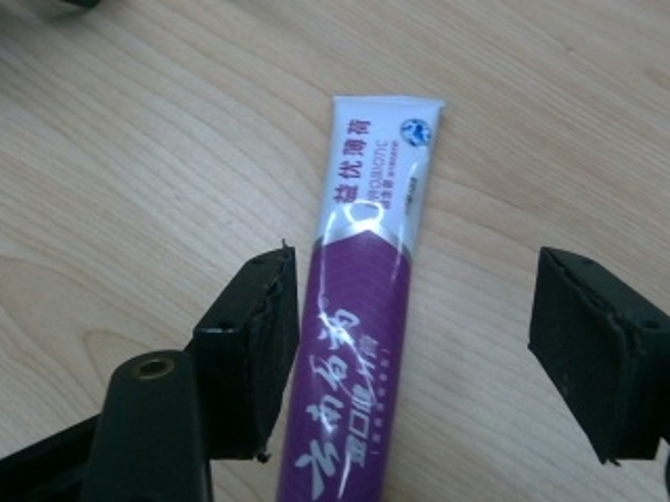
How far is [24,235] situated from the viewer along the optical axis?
0.188m

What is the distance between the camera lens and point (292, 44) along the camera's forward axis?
21.0cm

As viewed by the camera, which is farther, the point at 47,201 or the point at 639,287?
the point at 47,201

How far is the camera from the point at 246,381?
0.235 ft

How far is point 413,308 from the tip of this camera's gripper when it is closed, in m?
0.058

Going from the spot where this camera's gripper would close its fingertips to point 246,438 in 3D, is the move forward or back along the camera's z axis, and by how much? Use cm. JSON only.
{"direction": "back", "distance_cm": 3.7}

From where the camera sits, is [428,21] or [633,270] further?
[428,21]

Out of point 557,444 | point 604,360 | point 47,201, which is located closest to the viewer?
point 604,360

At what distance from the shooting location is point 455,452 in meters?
0.149

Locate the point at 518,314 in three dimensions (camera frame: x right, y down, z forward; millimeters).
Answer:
(68, 24, 162)

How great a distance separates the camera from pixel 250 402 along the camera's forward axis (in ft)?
0.238

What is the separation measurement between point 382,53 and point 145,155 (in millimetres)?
112

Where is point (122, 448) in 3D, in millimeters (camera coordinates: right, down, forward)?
(-24, 23, 54)

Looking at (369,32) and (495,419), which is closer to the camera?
(495,419)

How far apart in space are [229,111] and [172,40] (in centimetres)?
4.9

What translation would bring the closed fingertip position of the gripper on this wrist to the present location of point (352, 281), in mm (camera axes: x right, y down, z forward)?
(-13, 4, 40)

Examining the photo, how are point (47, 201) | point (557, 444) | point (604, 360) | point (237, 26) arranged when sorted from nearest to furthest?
point (604, 360) < point (557, 444) < point (47, 201) < point (237, 26)

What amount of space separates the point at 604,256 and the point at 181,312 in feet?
0.530

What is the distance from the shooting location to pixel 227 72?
0.208m

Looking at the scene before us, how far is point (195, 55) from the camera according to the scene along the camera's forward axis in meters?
0.212

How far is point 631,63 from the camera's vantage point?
19.3cm

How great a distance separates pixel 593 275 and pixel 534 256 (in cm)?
9.3

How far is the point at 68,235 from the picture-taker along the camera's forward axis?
0.612 feet

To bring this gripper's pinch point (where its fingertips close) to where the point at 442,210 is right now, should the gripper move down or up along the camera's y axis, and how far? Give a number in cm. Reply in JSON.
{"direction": "up", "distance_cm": 2.3}

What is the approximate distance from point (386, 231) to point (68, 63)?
0.550 feet

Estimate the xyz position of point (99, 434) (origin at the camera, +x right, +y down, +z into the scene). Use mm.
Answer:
(-28, 22, 57)

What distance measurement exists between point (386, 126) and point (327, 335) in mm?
84
